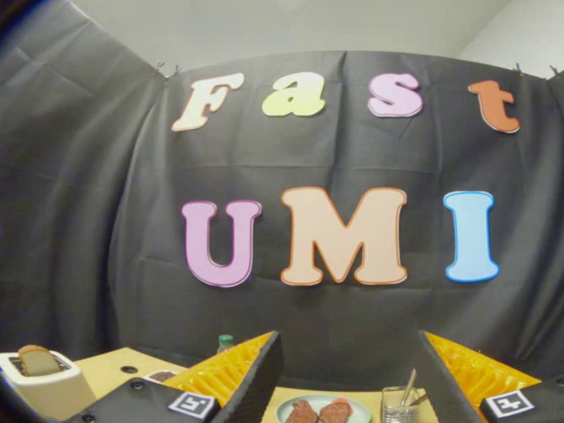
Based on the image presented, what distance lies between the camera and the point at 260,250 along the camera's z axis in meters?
0.826

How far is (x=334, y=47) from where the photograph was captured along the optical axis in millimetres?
1814

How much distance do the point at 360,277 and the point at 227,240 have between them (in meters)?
0.427

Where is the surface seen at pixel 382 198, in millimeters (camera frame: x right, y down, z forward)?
(290, -45, 769)

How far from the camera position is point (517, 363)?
0.499m

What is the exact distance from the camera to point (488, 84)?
785 mm

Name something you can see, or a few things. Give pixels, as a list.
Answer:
- white toaster (44, 387)
- clear glass (400, 409)

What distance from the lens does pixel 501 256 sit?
24.46 inches

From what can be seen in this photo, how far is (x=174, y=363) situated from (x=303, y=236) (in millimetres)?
666

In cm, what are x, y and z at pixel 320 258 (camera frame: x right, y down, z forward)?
(10.8, 15.5, 77.5)

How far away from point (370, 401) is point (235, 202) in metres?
0.769

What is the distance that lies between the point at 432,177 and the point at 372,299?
466mm

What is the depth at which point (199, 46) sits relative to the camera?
1.772 metres

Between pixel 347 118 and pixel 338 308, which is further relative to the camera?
pixel 347 118

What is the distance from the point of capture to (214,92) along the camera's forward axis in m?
1.087

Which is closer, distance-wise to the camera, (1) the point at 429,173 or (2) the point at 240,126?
(1) the point at 429,173

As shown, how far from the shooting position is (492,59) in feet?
3.918

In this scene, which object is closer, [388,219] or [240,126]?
[388,219]
